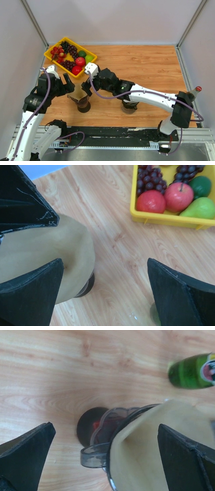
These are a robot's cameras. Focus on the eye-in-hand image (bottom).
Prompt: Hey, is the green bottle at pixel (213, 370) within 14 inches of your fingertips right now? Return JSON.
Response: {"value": true}

